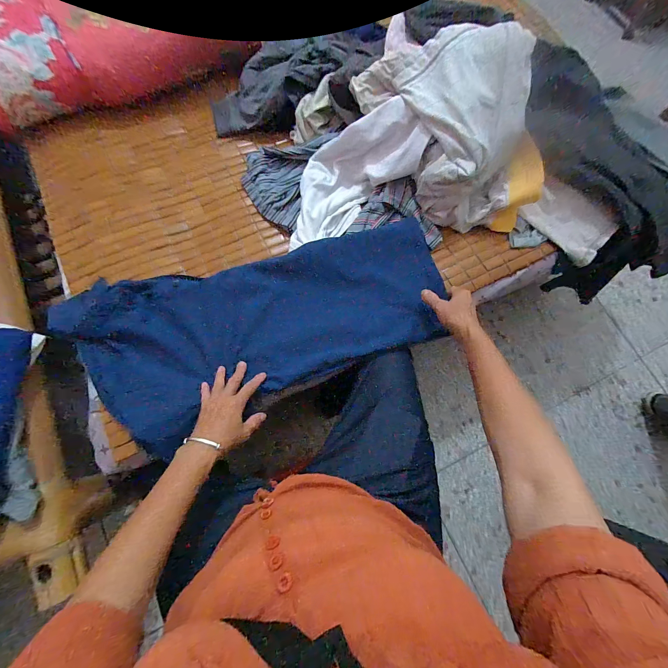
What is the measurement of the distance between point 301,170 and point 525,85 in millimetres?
418

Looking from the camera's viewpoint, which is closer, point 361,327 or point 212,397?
point 212,397

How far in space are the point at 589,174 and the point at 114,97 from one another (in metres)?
0.96

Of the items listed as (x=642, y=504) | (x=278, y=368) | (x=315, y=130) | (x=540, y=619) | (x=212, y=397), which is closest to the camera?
(x=540, y=619)

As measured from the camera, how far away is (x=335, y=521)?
30.5 cm

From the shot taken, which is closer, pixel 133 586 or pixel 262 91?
pixel 133 586

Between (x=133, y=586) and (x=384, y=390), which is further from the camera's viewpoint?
(x=384, y=390)

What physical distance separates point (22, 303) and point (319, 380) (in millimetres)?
614

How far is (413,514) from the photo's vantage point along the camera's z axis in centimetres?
44.0

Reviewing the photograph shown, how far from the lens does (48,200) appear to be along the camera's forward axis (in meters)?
0.60

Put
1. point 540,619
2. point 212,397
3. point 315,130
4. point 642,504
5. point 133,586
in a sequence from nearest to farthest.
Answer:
1. point 540,619
2. point 133,586
3. point 212,397
4. point 315,130
5. point 642,504

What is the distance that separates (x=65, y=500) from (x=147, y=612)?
0.33 metres

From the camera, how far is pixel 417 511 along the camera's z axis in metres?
0.44

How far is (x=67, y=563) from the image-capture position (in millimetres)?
464

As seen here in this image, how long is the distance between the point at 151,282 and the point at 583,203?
820 mm

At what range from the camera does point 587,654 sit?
7.24 inches

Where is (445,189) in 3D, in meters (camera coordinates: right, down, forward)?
(0.211, -0.274, 0.577)

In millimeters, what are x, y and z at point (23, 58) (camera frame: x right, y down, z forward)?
(-605, -538, 595)

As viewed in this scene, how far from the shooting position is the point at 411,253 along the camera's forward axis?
592mm

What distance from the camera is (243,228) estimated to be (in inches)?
24.17

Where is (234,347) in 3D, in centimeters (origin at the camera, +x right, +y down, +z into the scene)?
(-17.2, 2.4, 52.5)

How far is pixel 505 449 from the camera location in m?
0.34

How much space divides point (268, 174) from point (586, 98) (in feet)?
2.16
